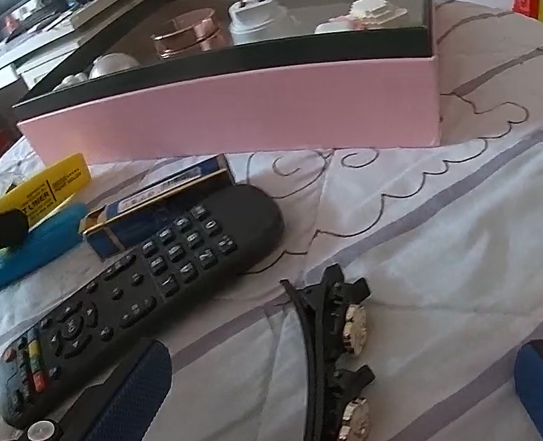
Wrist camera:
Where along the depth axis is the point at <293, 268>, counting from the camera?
Close to 5.9 inches.
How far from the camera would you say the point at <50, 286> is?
I'd estimate 7.3 inches.
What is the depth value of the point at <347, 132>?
That's 7.3 inches.
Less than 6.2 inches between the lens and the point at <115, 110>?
No
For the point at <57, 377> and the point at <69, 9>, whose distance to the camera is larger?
The point at <69, 9>, it's more distant.
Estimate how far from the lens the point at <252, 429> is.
Estimated at 4.4 inches.
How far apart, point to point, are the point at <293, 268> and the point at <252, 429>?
Best guess: 2.4 inches.
